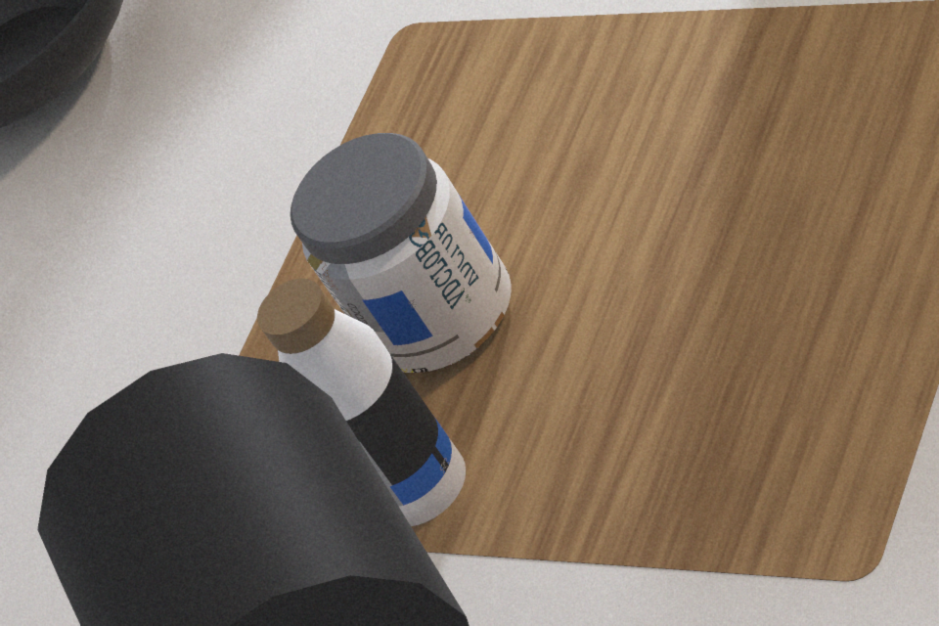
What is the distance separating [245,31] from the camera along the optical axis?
1.598 metres

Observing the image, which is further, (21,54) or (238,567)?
(21,54)

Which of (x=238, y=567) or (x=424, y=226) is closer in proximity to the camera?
(x=238, y=567)

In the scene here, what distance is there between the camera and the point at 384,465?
1.282m

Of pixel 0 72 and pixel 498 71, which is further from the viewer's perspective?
pixel 0 72

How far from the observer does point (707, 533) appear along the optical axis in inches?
48.75

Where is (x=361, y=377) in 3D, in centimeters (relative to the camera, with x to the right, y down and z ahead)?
(-4.5, 2.7, 125.1)

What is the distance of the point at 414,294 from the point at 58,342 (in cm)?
25.1

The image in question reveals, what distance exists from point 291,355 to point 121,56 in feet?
1.421

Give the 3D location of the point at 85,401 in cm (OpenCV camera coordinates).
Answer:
(-18.8, 4.3, 146.0)

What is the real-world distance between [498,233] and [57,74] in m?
0.298

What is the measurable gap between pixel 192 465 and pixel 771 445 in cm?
43.6

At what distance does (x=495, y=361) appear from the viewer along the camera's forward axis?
135.6 centimetres

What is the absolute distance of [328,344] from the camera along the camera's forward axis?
124.3cm

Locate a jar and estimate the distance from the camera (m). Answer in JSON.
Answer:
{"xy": [400, 250], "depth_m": 1.312}

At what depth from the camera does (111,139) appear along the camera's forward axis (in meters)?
1.587

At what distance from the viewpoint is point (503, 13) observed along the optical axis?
1.515 m

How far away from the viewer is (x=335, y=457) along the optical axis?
2.907ft
